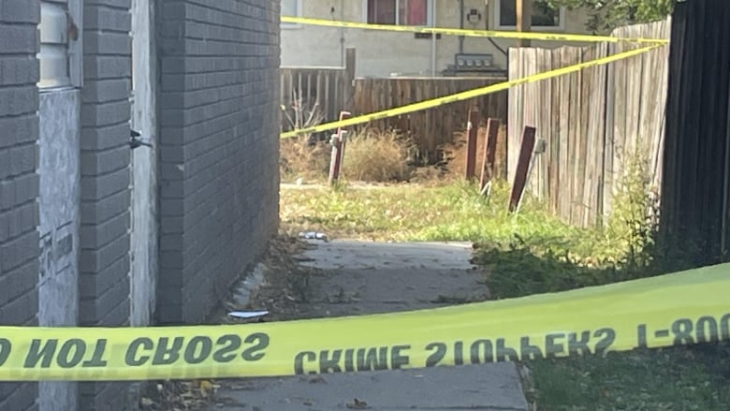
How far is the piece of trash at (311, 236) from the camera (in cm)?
1328.1
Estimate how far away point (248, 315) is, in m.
8.703
